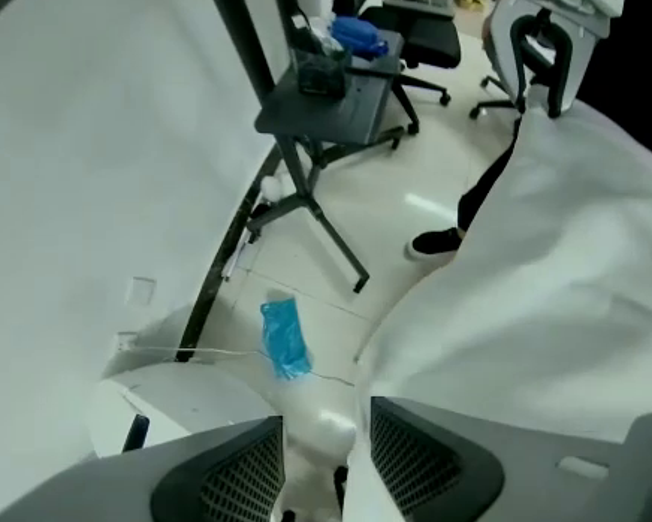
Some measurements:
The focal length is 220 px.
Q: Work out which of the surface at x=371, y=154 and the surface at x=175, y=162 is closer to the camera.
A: The surface at x=175, y=162.
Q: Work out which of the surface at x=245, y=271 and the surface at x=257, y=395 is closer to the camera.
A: The surface at x=257, y=395.
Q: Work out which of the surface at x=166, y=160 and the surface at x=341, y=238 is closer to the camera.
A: The surface at x=166, y=160.
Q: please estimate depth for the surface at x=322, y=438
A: 0.766 m.
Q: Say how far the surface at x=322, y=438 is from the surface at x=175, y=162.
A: 1.141 m.
